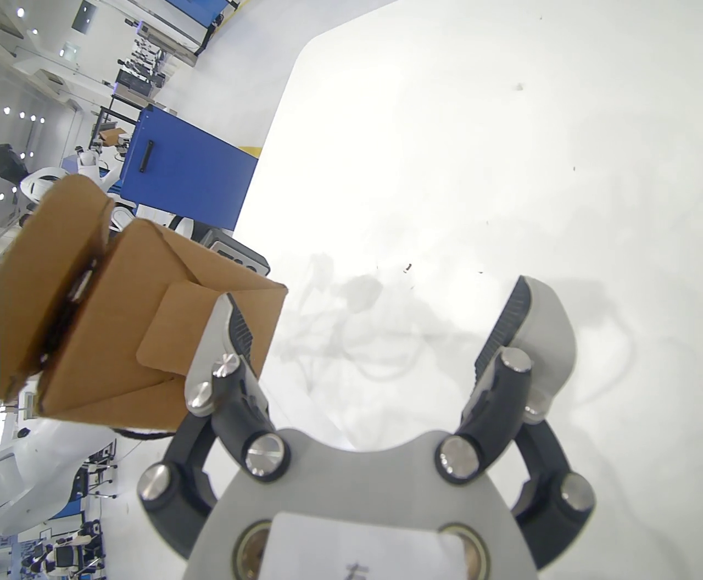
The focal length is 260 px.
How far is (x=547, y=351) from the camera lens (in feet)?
0.26

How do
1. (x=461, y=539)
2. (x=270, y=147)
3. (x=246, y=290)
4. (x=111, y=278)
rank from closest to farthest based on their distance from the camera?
(x=461, y=539), (x=111, y=278), (x=246, y=290), (x=270, y=147)

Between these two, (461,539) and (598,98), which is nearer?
(461,539)

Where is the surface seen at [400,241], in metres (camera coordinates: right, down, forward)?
(0.046, -0.040, 0.303)

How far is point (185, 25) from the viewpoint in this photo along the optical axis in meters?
4.09

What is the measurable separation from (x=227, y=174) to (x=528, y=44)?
1.37m

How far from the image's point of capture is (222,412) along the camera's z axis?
7.0cm

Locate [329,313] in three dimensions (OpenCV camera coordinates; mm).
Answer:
(-40, 48, 352)

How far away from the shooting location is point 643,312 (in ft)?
0.55

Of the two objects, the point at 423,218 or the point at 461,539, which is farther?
the point at 423,218

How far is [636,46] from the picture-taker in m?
0.19

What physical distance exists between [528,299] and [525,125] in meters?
0.23

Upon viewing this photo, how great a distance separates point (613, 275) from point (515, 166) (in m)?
0.12

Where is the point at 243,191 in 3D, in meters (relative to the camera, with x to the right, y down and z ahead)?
(-0.620, -0.450, 1.373)

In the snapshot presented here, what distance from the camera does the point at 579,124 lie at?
213 mm

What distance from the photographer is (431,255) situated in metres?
0.28

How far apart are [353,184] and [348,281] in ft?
0.45

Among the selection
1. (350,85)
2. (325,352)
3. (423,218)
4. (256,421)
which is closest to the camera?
(256,421)

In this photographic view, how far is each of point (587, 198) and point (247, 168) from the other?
1.48 m

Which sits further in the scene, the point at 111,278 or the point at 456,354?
the point at 456,354

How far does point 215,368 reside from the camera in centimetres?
8.2

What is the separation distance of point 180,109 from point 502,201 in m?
6.39

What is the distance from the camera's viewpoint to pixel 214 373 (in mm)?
80
